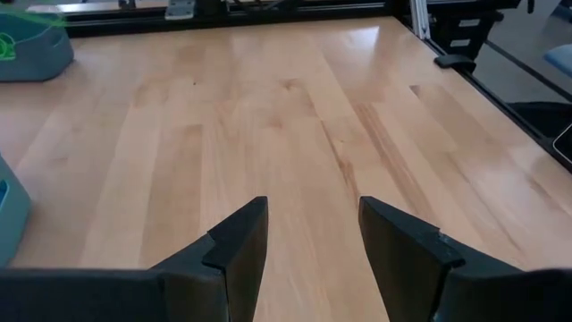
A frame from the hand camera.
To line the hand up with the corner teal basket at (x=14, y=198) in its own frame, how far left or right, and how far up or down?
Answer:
Left 23.5 centimeters, down 5.1 centimeters.
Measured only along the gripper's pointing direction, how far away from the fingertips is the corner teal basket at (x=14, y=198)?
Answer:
11.4 centimeters.
